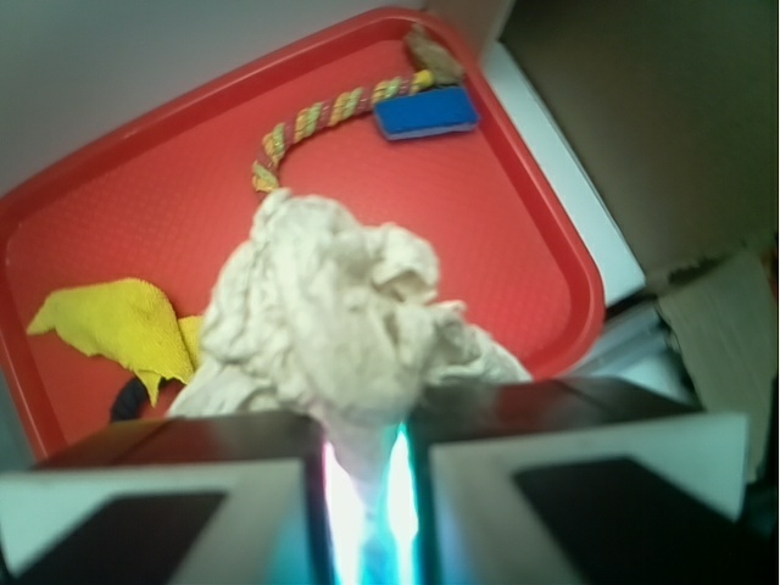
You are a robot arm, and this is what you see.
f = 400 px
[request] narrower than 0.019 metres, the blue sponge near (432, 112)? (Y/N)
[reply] N
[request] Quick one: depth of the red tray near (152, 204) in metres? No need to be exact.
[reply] 0.30 metres
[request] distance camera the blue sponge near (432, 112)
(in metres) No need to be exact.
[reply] 0.29 metres
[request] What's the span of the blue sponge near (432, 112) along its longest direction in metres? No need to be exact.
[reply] 0.07 metres
